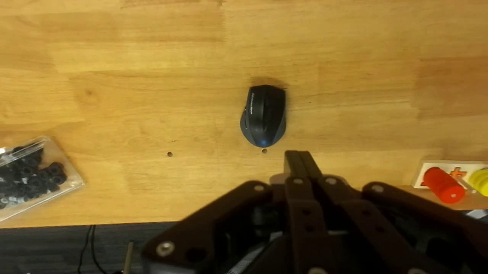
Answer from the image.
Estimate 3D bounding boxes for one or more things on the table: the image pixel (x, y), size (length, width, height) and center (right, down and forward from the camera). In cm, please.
- black computer mouse: [263, 122], [8.4, 6.5, 5.1], [2.8, -3.5, 40.8] cm

